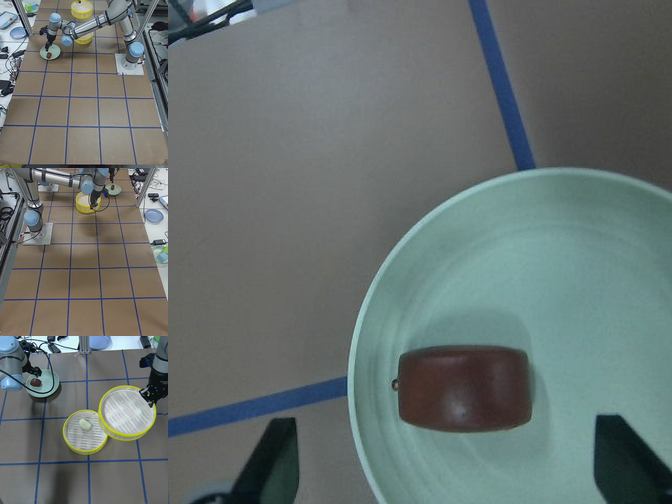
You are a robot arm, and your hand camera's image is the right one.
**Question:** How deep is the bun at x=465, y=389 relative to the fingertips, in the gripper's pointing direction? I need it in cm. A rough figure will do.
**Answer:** 5

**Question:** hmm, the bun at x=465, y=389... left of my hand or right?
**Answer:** right

